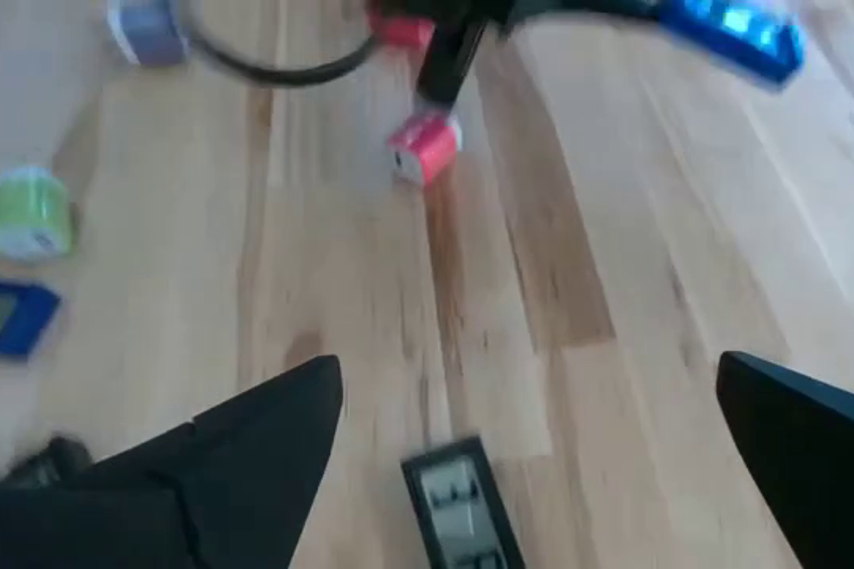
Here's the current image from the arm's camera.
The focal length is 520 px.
* **the small blue-framed rectangular LCD clock seen at (16, 305) from gripper fingertips:** 0.259 metres.
